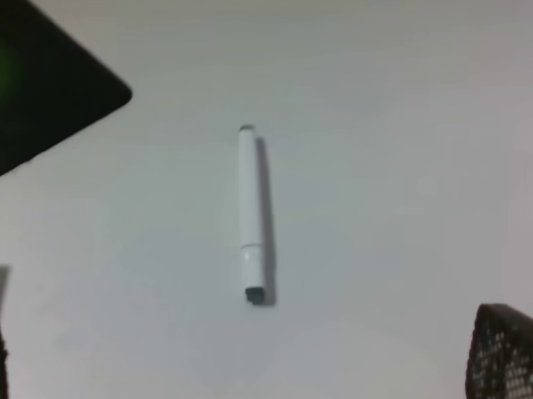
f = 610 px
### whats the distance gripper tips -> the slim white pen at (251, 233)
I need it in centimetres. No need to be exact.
about 30 centimetres

